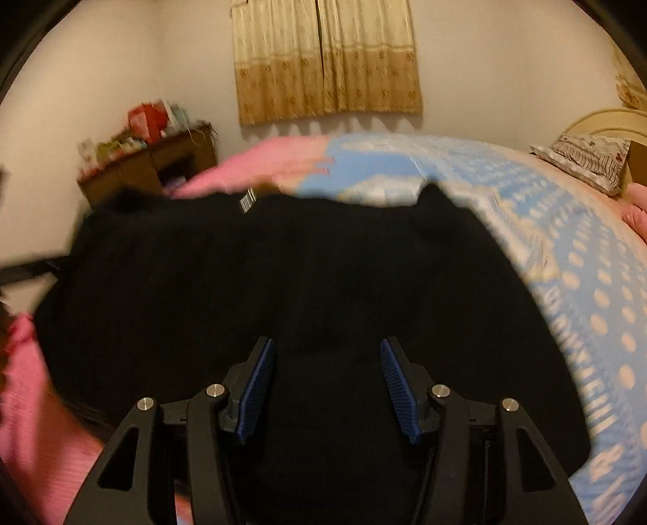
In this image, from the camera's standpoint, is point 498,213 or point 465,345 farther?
point 498,213

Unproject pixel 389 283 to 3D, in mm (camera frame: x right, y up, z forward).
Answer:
(41, -3, 153)

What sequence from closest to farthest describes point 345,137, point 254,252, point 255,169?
1. point 254,252
2. point 255,169
3. point 345,137

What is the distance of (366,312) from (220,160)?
2.302m

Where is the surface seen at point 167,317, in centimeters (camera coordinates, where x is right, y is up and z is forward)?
(-10.1, -2.5, 13.6)

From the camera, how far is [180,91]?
58.34 inches

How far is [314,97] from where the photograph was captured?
1469mm

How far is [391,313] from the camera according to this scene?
0.461 feet

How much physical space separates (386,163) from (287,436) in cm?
54.1

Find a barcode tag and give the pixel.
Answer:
[247,200]

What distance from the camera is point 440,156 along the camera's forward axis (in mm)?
564

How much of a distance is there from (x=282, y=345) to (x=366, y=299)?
0.056 meters

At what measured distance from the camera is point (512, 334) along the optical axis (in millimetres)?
115

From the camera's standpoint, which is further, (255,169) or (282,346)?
(255,169)

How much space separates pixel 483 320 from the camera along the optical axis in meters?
0.126

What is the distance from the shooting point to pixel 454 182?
1.240 feet

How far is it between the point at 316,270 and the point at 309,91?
1.886m

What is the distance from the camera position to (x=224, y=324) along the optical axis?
139 millimetres
